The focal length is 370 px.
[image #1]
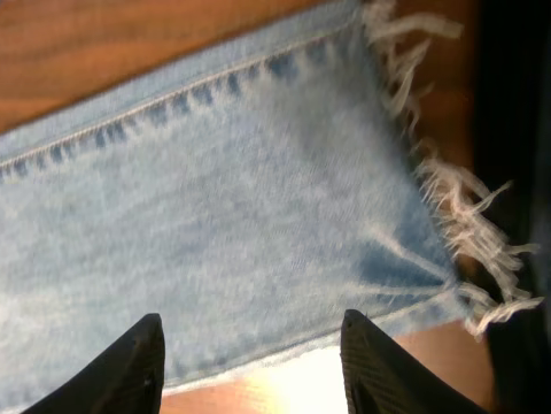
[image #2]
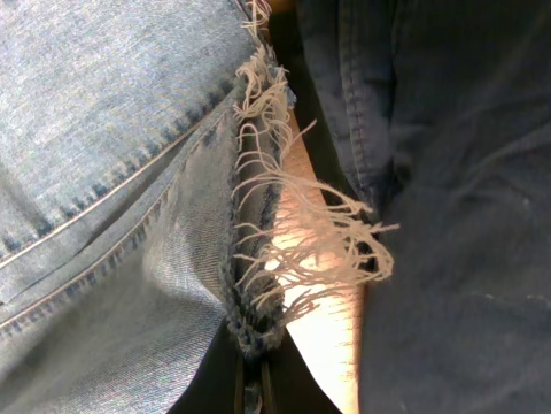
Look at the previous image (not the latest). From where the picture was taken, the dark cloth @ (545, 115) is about 11.1 cm away.
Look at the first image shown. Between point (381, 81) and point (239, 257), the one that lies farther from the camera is point (239, 257).
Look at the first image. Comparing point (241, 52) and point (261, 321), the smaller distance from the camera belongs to point (241, 52).
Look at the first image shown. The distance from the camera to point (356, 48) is 13.5 cm.
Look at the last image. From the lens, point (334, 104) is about 19.1 cm away.
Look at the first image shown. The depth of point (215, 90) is 15.2 cm.
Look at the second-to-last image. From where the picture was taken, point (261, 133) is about 15.2 cm away.
